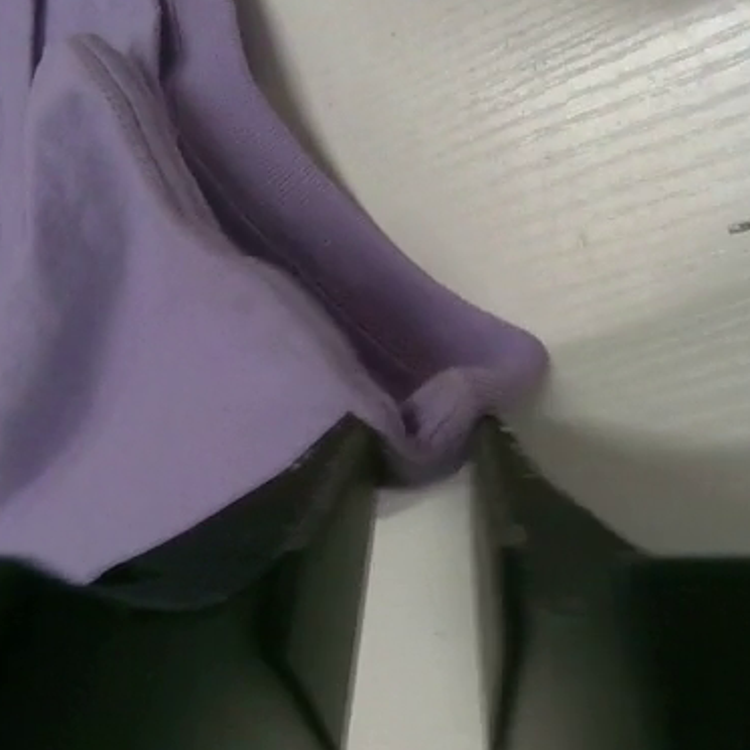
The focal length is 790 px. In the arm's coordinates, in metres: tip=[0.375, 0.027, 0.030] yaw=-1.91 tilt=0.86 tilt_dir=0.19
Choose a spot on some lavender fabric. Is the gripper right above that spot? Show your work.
Lavender fabric: pixel (97, 297)
Where the gripper would land: (431, 432)
Offset right in the picture ≈ -0.091 m
Offset up in the picture ≈ 0.022 m
Picture right, in the arm's axes = (cos(yaw), sin(yaw)) = (cos(-1.91), sin(-1.91)) = (-0.333, -0.943)
Picture up, in the arm's axes = (-sin(yaw), cos(yaw)) = (0.943, -0.333)
Move = offset right × picture right + offset up × picture up = -0.091 × (-0.333, -0.943) + 0.022 × (0.943, -0.333) = (0.051, 0.078) m
New position = tip + move = (0.375, 0.027) + (0.051, 0.078) = (0.426, 0.105) m
Length of the move = √(0.051² + 0.078²) = 0.093 m
Lined up (within 0.02 m)? 0.093 ≥ 0.02, so no
